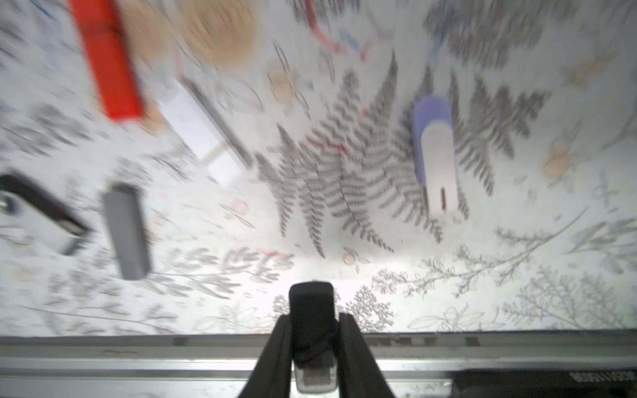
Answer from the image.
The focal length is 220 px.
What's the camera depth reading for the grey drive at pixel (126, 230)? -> ~134mm.
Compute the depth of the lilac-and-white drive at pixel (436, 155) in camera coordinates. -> ~115mm.
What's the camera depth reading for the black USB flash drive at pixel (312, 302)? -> ~87mm.
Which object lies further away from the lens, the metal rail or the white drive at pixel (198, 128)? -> The metal rail.
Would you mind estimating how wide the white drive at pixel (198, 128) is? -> ~20mm.
